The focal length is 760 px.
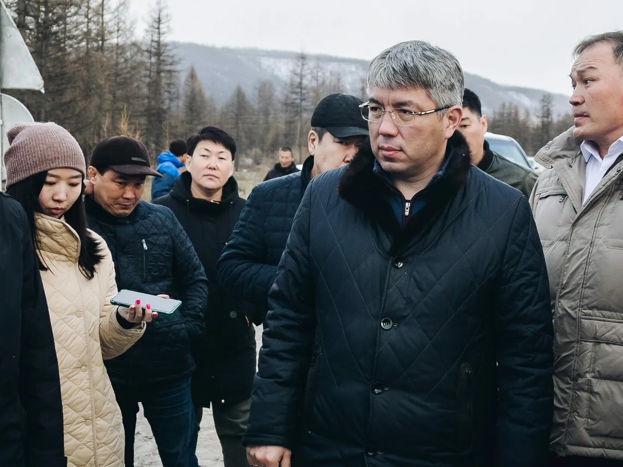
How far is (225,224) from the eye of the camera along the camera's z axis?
4.91m

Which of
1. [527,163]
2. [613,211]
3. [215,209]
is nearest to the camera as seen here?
[613,211]

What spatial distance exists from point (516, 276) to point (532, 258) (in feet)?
0.31

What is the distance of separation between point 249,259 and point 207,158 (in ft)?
3.94

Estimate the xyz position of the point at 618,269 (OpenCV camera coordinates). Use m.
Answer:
(1.11, 0.13, 2.68)

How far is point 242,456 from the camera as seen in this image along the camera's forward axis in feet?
14.5

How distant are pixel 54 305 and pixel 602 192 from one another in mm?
2139

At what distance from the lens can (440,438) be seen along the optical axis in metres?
2.34

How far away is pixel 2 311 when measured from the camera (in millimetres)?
2427

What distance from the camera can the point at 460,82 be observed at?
260 centimetres

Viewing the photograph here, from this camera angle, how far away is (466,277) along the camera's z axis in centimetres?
240

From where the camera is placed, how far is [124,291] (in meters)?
3.16

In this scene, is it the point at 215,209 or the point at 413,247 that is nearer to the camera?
the point at 413,247

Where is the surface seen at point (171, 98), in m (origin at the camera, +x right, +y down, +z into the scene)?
(-11.04, -10.73, 62.15)

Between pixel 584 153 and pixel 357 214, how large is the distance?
1.10 meters

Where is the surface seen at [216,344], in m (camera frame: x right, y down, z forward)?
(-0.55, 0.65, 4.50)

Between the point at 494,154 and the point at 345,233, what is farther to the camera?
the point at 494,154

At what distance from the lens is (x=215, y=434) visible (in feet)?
20.9

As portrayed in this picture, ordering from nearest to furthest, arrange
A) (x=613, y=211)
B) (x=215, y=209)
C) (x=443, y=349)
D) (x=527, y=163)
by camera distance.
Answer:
1. (x=443, y=349)
2. (x=613, y=211)
3. (x=215, y=209)
4. (x=527, y=163)

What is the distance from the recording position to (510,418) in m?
2.42

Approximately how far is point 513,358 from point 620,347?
1.63 feet

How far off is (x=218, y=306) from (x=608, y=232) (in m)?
2.45

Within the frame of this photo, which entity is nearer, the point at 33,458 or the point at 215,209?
the point at 33,458
